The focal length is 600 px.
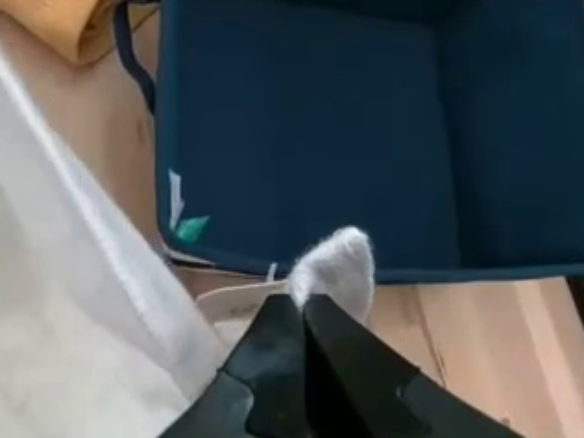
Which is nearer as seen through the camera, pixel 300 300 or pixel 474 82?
pixel 300 300

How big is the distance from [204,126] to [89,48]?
3.89 inches

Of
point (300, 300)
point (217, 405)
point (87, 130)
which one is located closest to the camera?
point (217, 405)

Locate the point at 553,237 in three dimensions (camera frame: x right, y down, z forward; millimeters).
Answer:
(173, 12, 414)

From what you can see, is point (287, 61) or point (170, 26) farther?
point (287, 61)

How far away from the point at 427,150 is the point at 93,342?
0.300m

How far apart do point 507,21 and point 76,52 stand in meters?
0.318

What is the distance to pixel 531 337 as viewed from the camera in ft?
1.593

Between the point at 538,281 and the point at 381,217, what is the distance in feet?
0.474

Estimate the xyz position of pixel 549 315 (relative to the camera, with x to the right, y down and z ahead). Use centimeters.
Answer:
(20.5, 7.7, 49.7)

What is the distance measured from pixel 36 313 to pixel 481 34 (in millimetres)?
391

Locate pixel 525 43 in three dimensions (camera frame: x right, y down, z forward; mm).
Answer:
(167, -127, 447)

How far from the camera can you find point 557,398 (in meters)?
0.477

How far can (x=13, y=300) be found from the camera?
37.0cm

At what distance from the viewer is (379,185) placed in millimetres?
477

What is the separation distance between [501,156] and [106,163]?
0.289 meters

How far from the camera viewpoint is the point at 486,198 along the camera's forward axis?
0.467 metres

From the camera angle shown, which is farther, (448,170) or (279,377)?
(448,170)

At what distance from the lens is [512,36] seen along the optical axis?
45.8 cm

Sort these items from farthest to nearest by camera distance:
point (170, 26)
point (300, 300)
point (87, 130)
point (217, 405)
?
1. point (87, 130)
2. point (170, 26)
3. point (300, 300)
4. point (217, 405)

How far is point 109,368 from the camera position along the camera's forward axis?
1.240 ft

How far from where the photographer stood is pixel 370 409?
67 millimetres

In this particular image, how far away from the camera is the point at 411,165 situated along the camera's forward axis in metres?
0.491
